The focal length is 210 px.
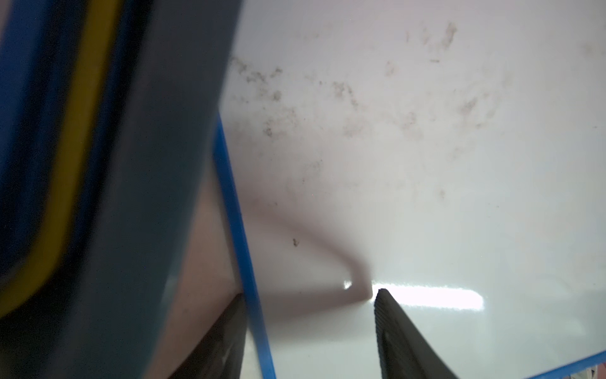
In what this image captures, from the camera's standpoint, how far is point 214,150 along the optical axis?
0.262ft

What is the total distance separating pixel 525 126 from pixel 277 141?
114 mm

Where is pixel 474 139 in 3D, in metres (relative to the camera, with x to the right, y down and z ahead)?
(0.077, -0.020, 0.095)

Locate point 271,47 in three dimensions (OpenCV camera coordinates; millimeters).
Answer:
(-12, -48, 78)

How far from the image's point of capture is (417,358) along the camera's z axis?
0.060 m

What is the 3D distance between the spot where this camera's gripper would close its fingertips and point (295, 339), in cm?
2.1

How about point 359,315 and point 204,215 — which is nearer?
point 204,215

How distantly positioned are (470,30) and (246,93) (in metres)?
0.094

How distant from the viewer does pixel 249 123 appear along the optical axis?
0.081 meters

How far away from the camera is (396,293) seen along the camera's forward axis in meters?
0.105

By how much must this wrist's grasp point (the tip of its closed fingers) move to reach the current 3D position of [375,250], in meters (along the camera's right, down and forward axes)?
(0.034, -0.022, 0.005)

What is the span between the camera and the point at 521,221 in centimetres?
10.6

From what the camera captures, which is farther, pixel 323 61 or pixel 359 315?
pixel 359 315

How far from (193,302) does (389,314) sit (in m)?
0.074

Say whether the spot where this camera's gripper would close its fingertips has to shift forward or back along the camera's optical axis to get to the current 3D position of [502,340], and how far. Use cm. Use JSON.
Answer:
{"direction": "forward", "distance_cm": 2.2}

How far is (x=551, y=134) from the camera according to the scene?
3.94 inches

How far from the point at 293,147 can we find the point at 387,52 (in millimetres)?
51

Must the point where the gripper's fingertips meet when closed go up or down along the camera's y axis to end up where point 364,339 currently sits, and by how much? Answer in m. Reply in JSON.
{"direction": "down", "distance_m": 0.025}

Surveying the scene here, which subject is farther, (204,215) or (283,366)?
(283,366)

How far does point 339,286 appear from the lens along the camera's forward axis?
0.340 ft

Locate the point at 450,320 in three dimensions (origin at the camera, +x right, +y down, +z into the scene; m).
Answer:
(0.076, 0.065, 0.110)

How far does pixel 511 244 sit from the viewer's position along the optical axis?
107mm

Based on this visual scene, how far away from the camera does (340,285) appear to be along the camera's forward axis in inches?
4.08

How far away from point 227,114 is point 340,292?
0.091 metres

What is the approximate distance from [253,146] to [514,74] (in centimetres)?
11.6
